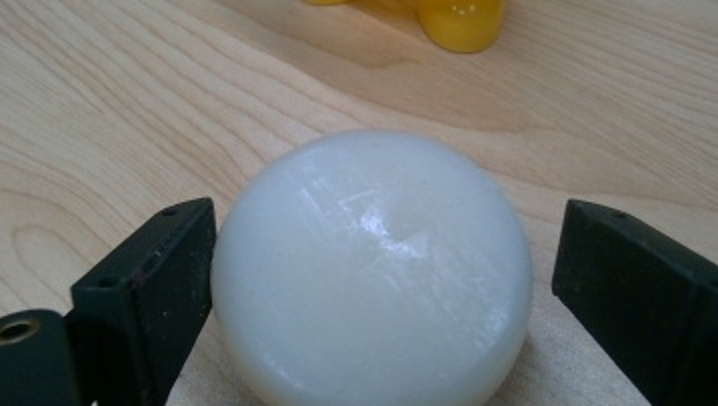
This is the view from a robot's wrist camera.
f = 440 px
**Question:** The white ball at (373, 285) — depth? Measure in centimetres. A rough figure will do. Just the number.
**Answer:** 8

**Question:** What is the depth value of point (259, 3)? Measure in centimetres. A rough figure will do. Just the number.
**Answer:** 18

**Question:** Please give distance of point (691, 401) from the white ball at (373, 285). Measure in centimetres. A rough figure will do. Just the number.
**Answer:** 5

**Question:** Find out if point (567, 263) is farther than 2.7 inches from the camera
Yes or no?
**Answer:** Yes.

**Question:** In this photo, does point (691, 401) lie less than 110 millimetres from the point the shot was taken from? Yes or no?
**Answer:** Yes.

